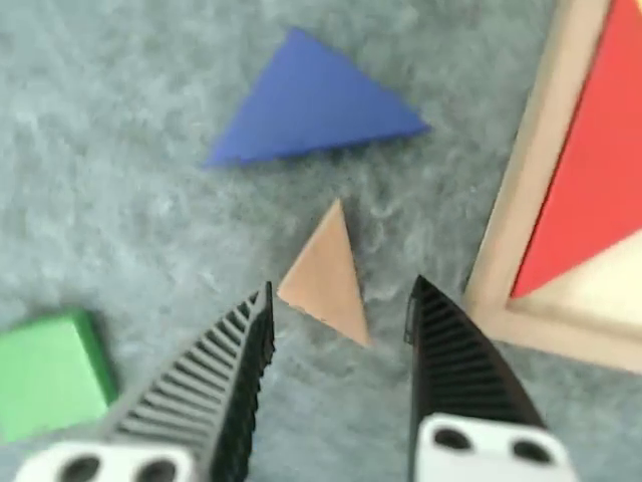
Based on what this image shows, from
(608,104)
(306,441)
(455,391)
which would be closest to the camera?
(455,391)

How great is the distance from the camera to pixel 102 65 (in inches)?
5.05

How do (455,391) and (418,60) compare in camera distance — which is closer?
(455,391)

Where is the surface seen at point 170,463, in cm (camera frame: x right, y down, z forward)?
(-2.1, 3.4, 6.9)

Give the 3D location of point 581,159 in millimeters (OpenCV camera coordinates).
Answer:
(77, -22, 130)

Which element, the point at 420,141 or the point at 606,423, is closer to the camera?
the point at 420,141

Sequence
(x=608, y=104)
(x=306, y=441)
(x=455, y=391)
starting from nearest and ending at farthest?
(x=455, y=391), (x=608, y=104), (x=306, y=441)

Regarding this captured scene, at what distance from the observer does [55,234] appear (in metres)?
0.14

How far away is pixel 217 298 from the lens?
0.465 ft

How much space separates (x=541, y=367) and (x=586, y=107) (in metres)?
0.09

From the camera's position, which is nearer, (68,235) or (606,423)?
(68,235)

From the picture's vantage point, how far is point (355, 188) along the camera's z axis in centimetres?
13.8

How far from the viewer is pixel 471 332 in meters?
0.10

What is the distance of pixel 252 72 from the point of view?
0.13 m

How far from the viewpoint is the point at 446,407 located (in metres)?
0.08

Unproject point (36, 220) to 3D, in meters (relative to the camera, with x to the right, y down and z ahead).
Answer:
(-0.080, -0.004, 0.135)

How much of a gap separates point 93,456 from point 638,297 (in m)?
0.16

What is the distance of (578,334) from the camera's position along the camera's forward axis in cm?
14.8

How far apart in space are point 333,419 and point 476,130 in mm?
103

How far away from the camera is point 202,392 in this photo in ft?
0.28

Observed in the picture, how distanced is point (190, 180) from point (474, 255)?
92 millimetres

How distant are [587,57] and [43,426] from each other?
0.627 feet

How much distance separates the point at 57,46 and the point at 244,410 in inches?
4.32
